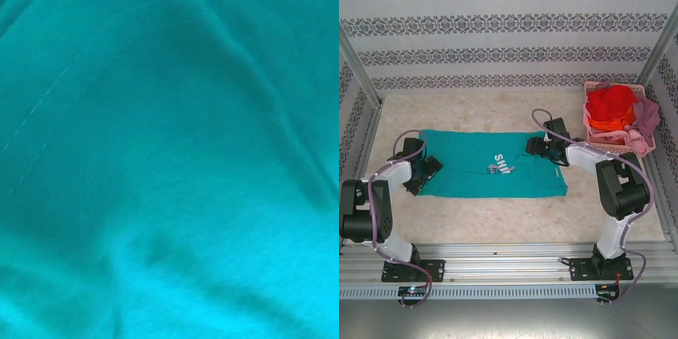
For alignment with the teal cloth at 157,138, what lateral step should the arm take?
0.4 cm right, more or less.
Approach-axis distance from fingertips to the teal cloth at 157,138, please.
Looks like 2.2 cm.
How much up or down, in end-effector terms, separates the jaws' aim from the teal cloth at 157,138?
Target offset 1.9 cm up.
